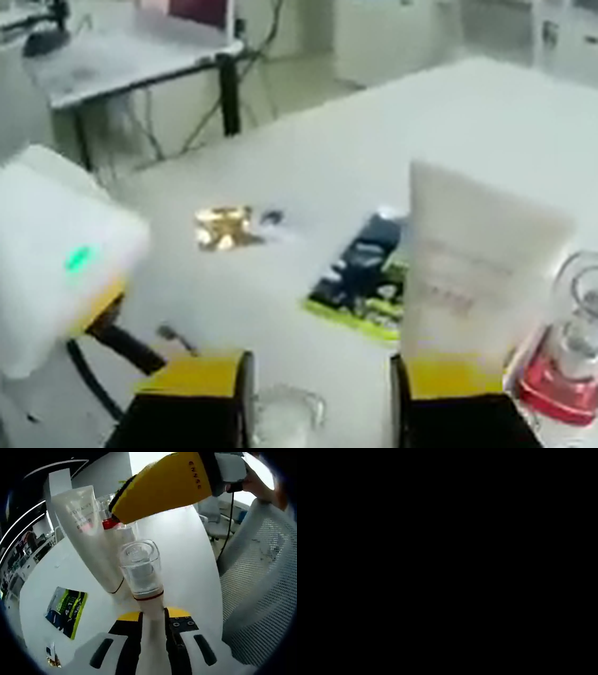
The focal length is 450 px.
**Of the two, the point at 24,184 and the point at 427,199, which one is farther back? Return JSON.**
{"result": "point at 427,199"}

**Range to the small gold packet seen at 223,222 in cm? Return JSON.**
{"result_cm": 44.9}

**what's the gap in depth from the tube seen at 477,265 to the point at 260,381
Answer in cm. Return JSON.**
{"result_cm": 15.3}

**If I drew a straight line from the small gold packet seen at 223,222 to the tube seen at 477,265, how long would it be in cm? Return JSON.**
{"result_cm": 33.5}

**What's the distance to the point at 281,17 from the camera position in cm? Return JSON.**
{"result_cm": 348.3}

